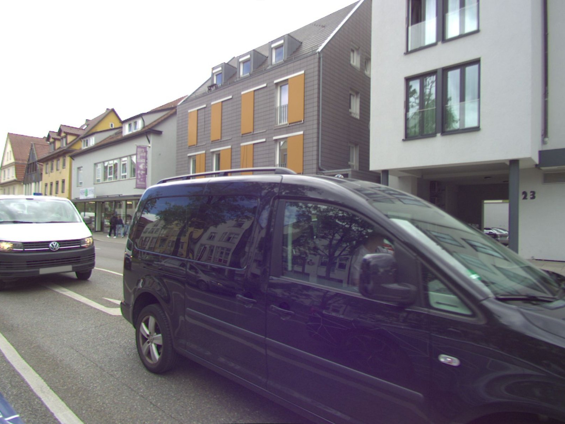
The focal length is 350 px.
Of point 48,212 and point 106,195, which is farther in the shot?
point 106,195

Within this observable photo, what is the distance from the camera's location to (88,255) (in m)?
7.32

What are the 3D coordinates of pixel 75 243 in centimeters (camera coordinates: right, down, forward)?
(-429, 65, 710)

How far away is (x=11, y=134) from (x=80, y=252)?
218ft

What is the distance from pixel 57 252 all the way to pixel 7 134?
66555 millimetres

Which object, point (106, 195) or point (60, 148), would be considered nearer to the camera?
point (106, 195)

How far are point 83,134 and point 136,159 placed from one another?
2066 cm

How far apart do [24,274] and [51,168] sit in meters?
44.0

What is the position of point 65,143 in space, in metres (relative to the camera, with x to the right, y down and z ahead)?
(-25.73, -7.89, 40.39)

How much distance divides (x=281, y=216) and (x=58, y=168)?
47.3m

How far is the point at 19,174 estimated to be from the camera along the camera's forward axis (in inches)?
2107

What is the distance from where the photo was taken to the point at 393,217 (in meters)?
1.88

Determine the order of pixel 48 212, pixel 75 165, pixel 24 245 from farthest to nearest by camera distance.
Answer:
pixel 75 165 > pixel 48 212 > pixel 24 245

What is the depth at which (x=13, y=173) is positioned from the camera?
55.4 meters

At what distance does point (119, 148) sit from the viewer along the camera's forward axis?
29.8 metres

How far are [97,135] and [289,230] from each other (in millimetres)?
37586

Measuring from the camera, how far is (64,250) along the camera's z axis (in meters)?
6.84

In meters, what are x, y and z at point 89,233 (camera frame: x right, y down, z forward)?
(-4.26, 0.47, 7.55)

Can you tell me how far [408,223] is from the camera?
1874mm

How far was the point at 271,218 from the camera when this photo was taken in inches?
94.4

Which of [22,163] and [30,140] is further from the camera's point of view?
[30,140]

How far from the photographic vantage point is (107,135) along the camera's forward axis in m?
35.0

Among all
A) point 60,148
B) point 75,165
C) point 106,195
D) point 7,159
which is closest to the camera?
point 106,195
